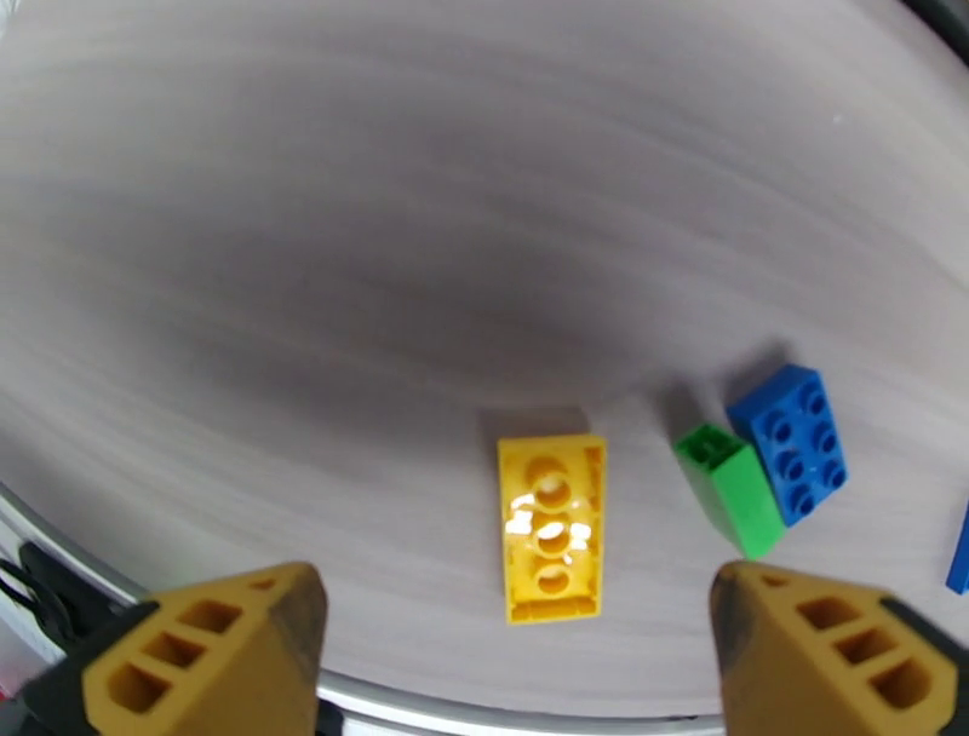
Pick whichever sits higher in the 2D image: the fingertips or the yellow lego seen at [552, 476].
The yellow lego seen at [552, 476].

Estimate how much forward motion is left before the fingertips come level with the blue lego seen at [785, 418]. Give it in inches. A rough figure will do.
2 in.

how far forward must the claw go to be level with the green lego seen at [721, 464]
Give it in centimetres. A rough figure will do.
5 cm.

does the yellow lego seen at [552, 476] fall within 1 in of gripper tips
No.

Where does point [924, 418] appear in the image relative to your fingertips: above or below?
Above.

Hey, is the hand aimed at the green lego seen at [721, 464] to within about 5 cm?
No.

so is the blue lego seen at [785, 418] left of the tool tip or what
No.

